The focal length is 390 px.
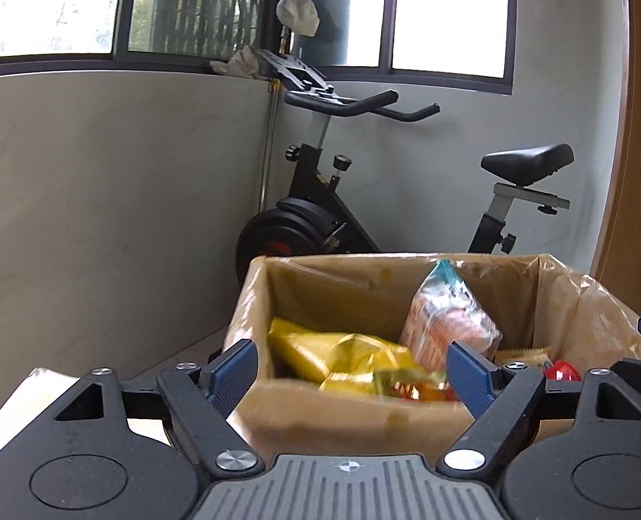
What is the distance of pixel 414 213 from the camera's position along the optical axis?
1.281 meters

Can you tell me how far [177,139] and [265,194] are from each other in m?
0.431

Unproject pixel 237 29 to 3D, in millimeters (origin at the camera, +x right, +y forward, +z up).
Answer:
(-342, 1315, 897)

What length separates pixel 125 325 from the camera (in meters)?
1.067

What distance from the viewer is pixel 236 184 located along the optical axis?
1317mm

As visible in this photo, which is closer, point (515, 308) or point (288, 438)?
point (288, 438)

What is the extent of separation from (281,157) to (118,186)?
2.041 feet

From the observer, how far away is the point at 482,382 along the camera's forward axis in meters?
0.102

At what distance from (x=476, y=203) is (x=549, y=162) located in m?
0.446

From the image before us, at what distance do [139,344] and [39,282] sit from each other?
1.312ft

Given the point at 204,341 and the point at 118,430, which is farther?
the point at 204,341

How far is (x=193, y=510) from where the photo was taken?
0.049 metres

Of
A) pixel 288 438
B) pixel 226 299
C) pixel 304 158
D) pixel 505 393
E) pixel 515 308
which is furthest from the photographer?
pixel 226 299

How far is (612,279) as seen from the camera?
1.713 ft

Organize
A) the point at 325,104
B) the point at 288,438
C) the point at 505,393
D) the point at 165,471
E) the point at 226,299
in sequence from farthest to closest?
the point at 226,299 → the point at 325,104 → the point at 288,438 → the point at 505,393 → the point at 165,471

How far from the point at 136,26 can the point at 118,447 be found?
1304mm

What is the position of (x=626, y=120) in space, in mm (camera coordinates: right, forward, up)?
(482, 450, 223)

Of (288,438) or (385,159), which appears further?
(385,159)

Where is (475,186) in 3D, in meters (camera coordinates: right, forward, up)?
(0.490, 1.156, 0.233)

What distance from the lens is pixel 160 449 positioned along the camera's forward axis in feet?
0.208

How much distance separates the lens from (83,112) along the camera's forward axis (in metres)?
0.816

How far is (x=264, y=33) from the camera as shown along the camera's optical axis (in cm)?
140.0

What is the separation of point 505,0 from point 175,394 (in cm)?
148.9
